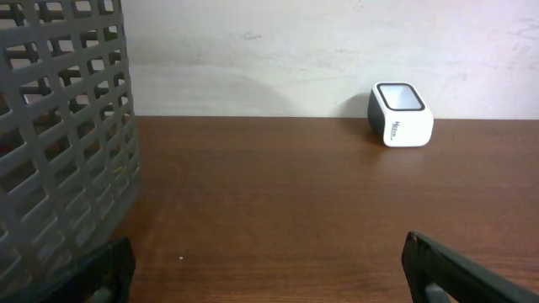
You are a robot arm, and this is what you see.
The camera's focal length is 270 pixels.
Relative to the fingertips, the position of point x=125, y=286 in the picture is lower.
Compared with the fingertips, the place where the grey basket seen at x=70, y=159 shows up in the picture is higher.
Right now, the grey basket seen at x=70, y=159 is 21.5 centimeters from the gripper tips.
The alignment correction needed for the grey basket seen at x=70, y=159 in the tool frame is 16.8 centimeters to the left and 3.3 centimeters down.
